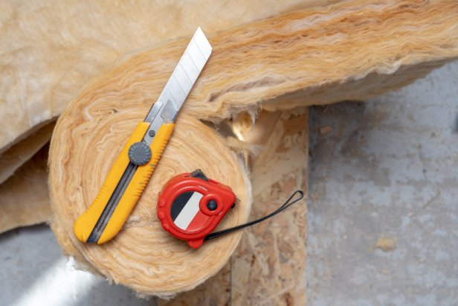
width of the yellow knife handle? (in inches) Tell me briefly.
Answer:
Probably around 1.3 inches.
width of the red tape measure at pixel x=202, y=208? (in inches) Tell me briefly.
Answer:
Probably around 2.5 inches.
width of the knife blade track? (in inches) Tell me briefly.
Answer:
Probably around 0.3 inches.
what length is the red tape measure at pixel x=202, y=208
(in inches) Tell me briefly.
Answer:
4.8 inches end to end.
